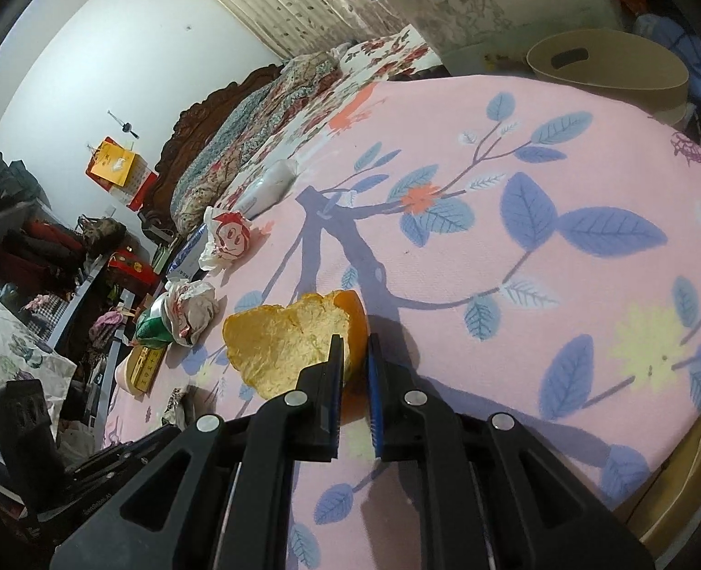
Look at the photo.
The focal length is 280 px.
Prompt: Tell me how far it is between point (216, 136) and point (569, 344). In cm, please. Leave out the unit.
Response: 231.7

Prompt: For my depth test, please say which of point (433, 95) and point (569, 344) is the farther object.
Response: point (433, 95)

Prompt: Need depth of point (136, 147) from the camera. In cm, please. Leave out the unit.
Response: 160.8

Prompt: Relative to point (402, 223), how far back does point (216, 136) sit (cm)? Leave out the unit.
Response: 159.4

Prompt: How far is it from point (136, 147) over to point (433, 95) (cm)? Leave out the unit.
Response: 247.3

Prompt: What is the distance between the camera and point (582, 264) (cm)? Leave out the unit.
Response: 8.4

